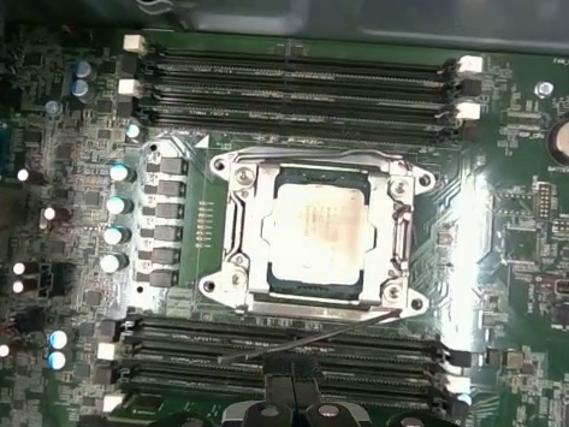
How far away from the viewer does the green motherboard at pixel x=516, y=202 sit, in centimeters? 22.3 centimeters
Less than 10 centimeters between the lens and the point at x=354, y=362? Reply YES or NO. NO
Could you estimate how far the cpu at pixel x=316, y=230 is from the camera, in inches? 8.4 inches
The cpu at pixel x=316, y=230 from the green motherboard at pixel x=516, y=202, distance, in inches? 3.7 inches
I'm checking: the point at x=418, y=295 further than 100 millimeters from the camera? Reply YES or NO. YES
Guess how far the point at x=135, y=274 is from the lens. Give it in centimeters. 22.0 centimeters
